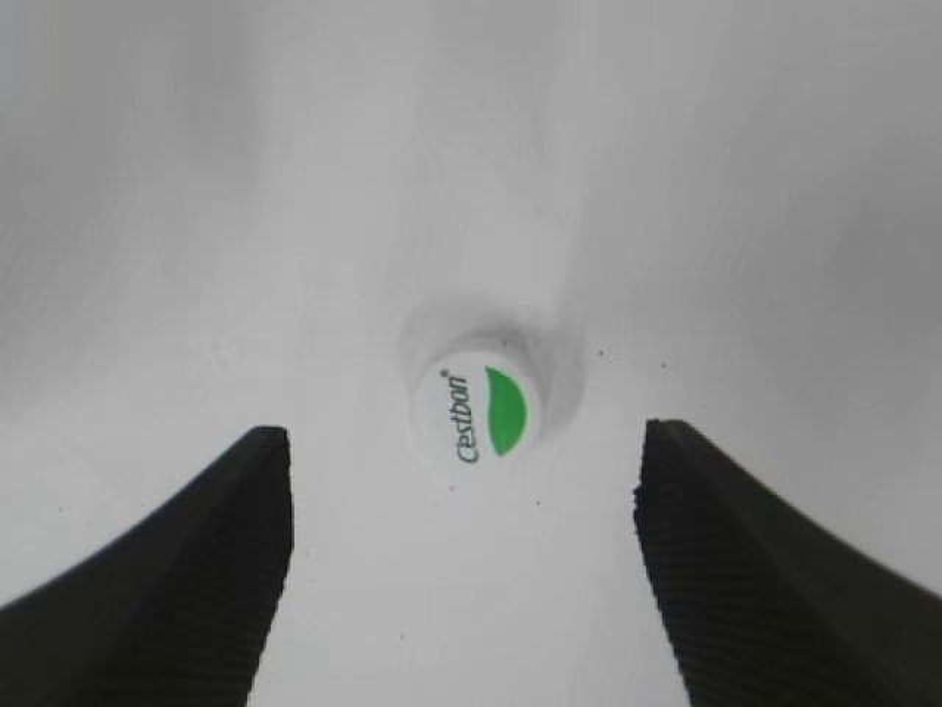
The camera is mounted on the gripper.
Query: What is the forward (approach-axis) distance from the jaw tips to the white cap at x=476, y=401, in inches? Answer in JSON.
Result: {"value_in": 1.8}
